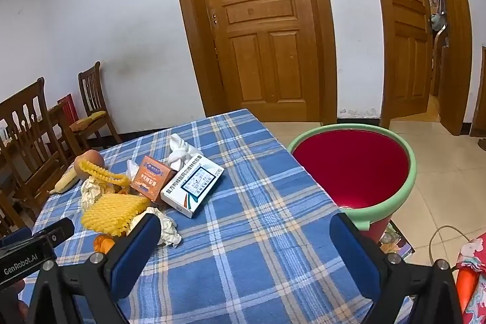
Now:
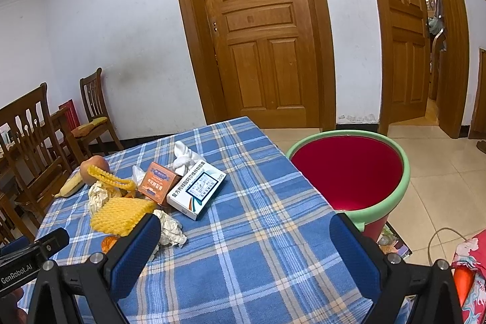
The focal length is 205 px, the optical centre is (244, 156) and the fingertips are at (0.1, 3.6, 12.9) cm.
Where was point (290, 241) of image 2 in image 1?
[292, 241]
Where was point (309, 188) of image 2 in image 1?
[312, 184]
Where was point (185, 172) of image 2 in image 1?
[181, 166]
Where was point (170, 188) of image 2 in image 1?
[164, 184]
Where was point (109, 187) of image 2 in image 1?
[102, 183]
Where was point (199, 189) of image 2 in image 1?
[195, 185]
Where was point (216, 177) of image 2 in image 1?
[214, 171]
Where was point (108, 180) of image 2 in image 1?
[100, 175]
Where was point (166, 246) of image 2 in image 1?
[160, 246]
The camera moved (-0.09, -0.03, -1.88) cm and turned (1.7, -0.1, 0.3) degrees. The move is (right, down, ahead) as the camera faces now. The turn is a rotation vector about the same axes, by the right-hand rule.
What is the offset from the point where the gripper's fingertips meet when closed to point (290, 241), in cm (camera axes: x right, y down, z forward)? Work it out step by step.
Match in image 1: (292, 241)
Lens distortion: small
Without the rotation = (292, 241) rotated by (-1.7, 0.1, -0.3) degrees = (293, 248)
Disparity in y = 248 − 241 = 7 px, too small to triangulate
Depth by eye ≈ 21.3 cm
Right of the camera ≈ 5.3 cm
Down from the camera ≈ 9.5 cm
From the fingertips = (right, down, depth) − fingertips = (5.3, 9.5, 21.3) − (0.1, 3.6, 12.9) = (5.2, 5.9, 8.4) cm
Is that point where the fingertips would close? no
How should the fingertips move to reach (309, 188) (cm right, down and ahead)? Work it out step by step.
Match in image 1: (312, 184)
Lens distortion: small
Without the rotation = (312, 184) rotated by (-1.7, 0.1, -0.3) degrees = (313, 190)
Disparity in x = 313 − 309 = 4 px, too small to triangulate
Depth by eye ≈ 28.3 cm
Right of the camera ≈ 9.4 cm
Down from the camera ≈ 4.6 cm
From the fingertips = (right, down, depth) − fingertips = (9.4, 4.6, 28.3) − (0.1, 3.6, 12.9) = (9.3, 1.0, 15.4) cm
Is that point where the fingertips would close? no
